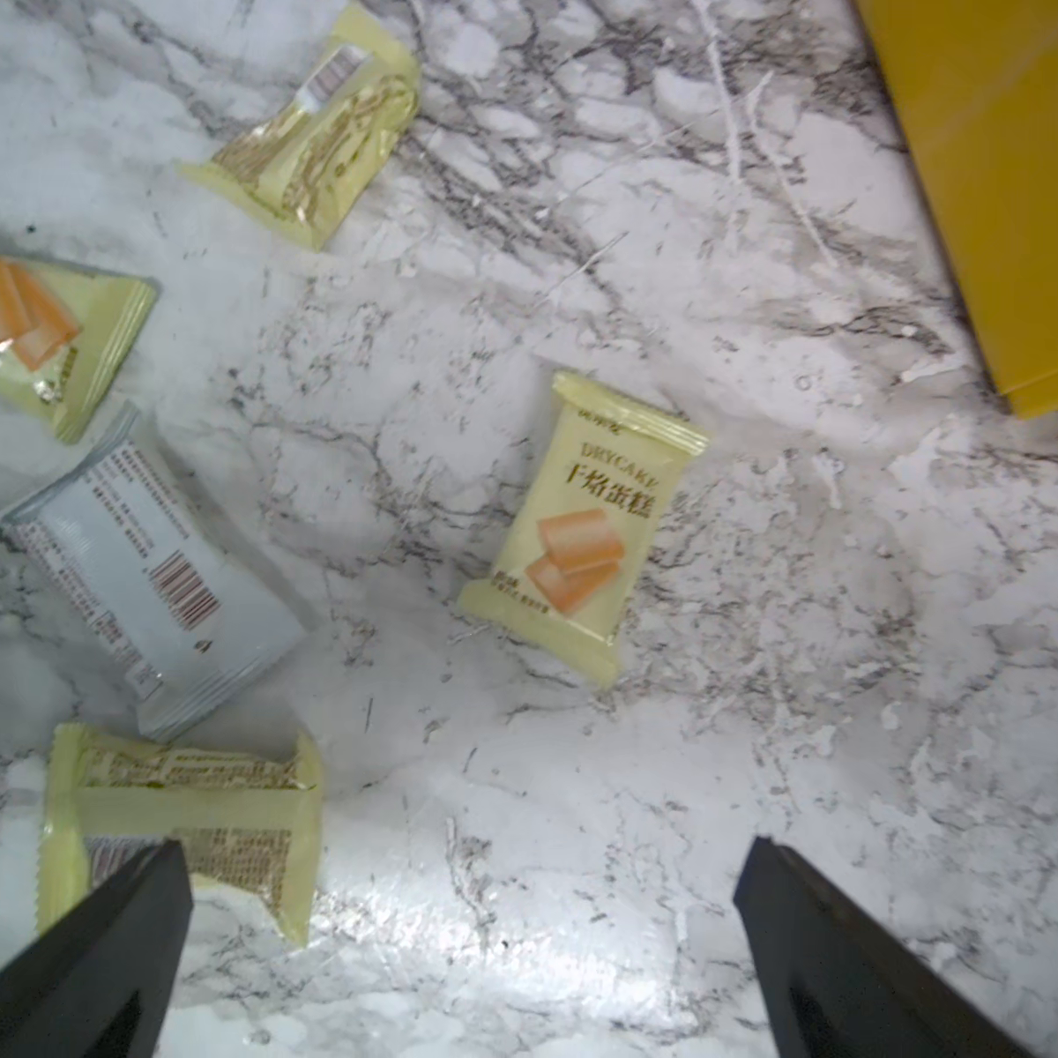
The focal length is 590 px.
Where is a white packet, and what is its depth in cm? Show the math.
Location: (192, 622)
Edge pixels: (67, 473), (234, 692)
Size in the image = sqrt((234 - 67)**2 + (692 - 473)**2) = 275 px
Real size ~ 7.9 cm
Distance from the camera = focal length * real size / size in the image = 590 * 7.9 / 275 = 16.9 cm
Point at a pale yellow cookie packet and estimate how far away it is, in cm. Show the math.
Location: (574, 553)
Edge pixels: (535, 642), (640, 402)
Size in the image = sqrt((640 - 535)**2 + (642 - 402)**2) = 262 px
Real size ~ 7.9 cm
Distance from the camera = focal length * real size / size in the image = 590 * 7.9 / 262 = 17.8 cm
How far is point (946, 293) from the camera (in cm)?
22.1
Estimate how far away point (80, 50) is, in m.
0.21
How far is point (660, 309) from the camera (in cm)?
21.2
